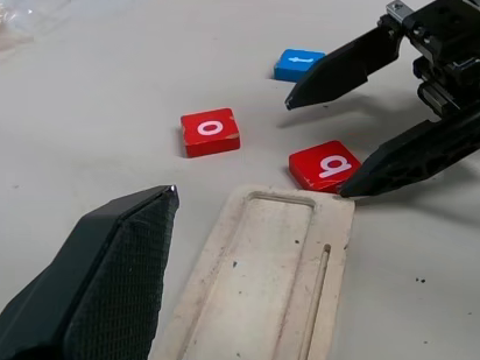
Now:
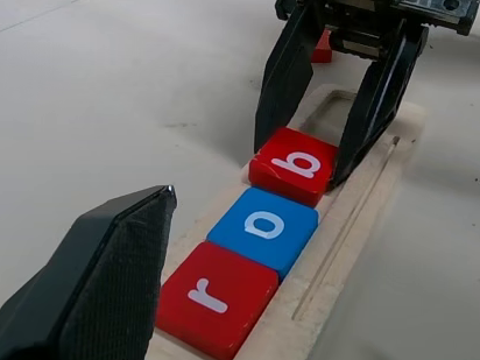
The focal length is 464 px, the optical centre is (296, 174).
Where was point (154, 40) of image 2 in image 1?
[34, 152]
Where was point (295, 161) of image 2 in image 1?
moved
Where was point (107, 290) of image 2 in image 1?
on the gripper
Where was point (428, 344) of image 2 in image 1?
out of view
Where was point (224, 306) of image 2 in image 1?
out of view
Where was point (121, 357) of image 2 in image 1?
on the gripper
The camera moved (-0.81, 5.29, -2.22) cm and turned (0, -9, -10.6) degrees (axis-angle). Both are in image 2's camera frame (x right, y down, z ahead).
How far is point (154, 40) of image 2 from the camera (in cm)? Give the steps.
In image 1: (34, 152)
Lens distortion: small
With the camera's turn undone = (34, 152) rotated by (0, 9, 10.6) degrees = (130, 115)
Shift in y = 115 - 40 = 75 px
Pixels from centre = 115 - 174 = -59 px
Depth = (focal length * move down - pixels from centre * move ahead) / shift = (464 * 5.29 - (-59) * (-2.22)) / 75 = (2454.56 - 130.98) / 75 = 2323.58 / 75 = 31.0 cm
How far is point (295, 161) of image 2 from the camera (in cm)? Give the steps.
In image 1: it moved, so can't triangulate
Depth by eye ~ 18.6 cm
